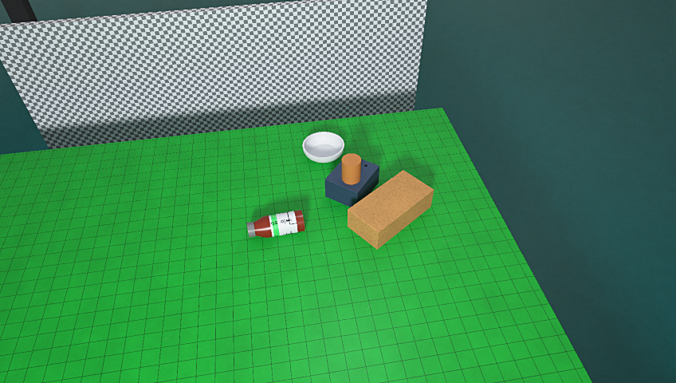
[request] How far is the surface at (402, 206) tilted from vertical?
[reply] 89°
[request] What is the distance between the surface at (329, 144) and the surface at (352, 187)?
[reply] 21 cm
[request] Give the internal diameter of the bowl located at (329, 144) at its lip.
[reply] 9 cm
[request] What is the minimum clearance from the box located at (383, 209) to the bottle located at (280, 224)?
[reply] 9 cm
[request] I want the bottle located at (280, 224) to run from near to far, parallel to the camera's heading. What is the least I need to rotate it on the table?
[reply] 77°
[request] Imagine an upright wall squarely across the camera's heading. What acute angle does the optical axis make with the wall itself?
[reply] 45°
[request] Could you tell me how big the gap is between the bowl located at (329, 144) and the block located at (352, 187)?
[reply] 3 cm
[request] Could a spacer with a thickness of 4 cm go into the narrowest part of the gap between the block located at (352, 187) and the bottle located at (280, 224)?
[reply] yes
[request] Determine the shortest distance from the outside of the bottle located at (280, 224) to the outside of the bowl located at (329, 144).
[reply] 16 cm
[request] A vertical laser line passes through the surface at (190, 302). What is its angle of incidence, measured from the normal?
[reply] 0°
